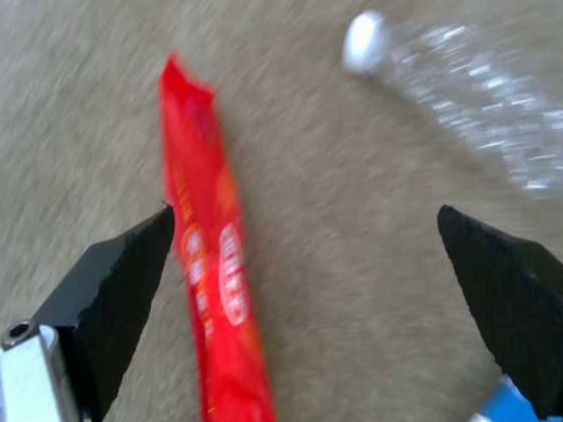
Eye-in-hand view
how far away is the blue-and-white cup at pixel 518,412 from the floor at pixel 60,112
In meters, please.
0.355 m
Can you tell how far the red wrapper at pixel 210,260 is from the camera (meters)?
0.194 m
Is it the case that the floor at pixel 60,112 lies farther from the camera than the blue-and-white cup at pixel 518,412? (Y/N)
Y
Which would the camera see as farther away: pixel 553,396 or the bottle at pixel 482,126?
The bottle at pixel 482,126
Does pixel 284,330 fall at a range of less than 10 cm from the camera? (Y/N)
N
